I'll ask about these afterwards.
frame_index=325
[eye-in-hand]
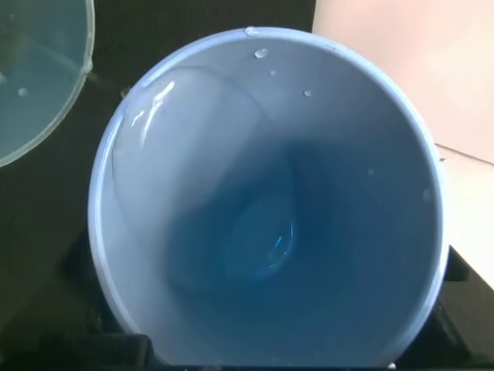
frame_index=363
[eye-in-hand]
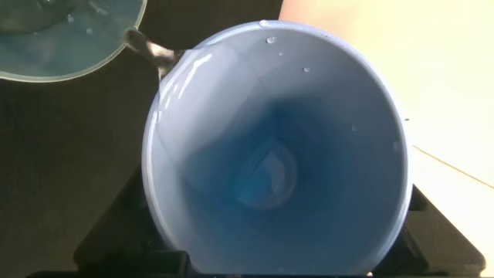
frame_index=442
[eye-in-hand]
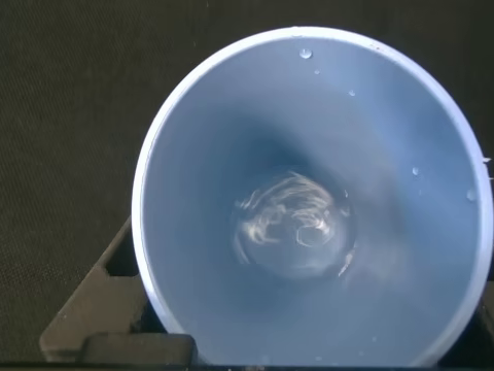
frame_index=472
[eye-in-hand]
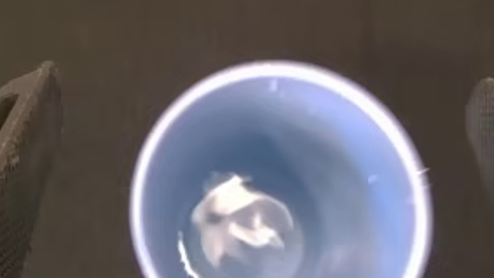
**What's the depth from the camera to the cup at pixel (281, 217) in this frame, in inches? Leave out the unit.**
9.6

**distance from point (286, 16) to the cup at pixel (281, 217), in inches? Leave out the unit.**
4.0

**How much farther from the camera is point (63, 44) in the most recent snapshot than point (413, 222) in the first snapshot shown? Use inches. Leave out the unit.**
7.2

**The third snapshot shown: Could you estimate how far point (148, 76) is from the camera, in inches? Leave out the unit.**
8.1

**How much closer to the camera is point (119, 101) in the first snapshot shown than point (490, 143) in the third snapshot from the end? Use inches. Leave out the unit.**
5.8

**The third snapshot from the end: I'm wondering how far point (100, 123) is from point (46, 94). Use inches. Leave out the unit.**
2.2

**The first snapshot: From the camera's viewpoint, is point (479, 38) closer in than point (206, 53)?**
No.

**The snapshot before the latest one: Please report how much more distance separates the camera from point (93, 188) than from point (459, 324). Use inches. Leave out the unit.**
4.9

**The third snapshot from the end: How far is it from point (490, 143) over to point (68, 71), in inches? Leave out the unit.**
20.0

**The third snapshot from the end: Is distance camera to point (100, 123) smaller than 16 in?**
Yes.

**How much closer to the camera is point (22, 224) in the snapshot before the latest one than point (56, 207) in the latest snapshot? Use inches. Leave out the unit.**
2.3

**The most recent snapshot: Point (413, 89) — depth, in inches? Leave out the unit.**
11.0

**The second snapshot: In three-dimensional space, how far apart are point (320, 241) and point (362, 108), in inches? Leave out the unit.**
2.1

